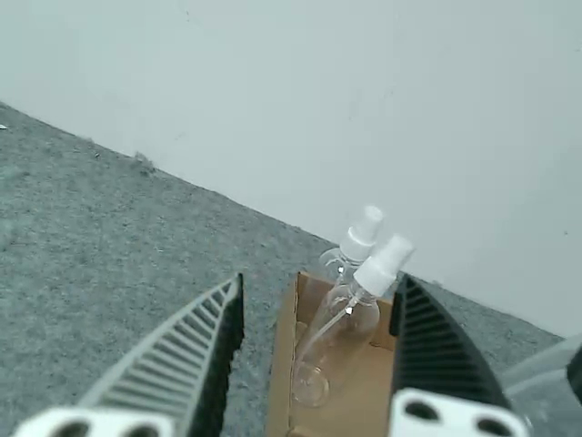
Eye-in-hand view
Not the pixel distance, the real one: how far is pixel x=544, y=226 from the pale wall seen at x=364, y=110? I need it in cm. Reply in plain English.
The segment joining pixel x=544, y=226 and the pale wall seen at x=364, y=110 has a length of 29.2 cm.

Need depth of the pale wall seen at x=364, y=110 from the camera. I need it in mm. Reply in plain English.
The distance between the lens and the pale wall seen at x=364, y=110 is 542 mm.

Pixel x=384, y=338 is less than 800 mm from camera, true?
yes

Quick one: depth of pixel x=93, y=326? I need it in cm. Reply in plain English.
Measured from the camera, pixel x=93, y=326 is 32.8 cm away.

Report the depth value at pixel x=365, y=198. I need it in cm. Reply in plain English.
In this image, the depth of pixel x=365, y=198 is roughly 59.4 cm.

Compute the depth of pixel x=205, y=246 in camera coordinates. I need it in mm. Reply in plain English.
The range from the camera to pixel x=205, y=246 is 482 mm.

